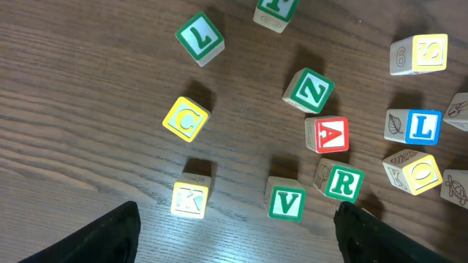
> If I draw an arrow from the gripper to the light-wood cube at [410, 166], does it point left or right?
Right
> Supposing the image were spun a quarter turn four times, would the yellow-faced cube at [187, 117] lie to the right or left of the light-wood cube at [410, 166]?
Left
